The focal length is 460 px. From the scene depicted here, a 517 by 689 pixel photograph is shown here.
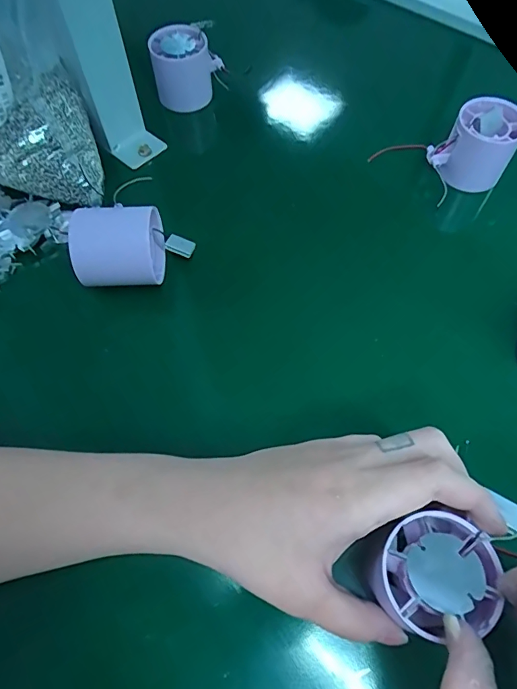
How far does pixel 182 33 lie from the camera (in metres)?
0.427

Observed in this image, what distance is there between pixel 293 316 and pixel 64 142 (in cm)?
41.3

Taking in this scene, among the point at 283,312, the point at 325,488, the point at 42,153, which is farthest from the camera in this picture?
the point at 283,312

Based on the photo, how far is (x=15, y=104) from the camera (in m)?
0.319

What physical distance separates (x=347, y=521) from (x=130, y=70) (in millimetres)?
372

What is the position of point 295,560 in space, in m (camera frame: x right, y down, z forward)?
(0.017, 0.098, 0.207)

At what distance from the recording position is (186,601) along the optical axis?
0.239m

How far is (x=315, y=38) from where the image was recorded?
1025 millimetres

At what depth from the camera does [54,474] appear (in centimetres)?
23.0

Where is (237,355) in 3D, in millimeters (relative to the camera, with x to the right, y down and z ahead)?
(-30, 16, 664)

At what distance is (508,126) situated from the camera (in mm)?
373

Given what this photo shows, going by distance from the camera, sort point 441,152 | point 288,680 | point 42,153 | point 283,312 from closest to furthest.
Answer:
point 288,680
point 42,153
point 441,152
point 283,312

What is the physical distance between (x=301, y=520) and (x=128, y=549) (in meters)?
0.091

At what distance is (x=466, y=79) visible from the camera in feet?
3.399

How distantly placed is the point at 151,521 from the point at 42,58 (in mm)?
322

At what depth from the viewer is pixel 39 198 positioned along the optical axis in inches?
14.40

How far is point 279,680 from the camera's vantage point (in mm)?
229

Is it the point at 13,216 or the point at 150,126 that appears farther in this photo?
the point at 150,126

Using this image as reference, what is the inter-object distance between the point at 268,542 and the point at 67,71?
0.368m

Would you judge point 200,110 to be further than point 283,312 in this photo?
No

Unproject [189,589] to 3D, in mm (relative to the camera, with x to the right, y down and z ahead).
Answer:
(-36, 128, 238)

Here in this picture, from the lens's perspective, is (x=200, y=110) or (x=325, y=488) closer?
(x=325, y=488)

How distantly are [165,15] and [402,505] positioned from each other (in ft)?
1.685
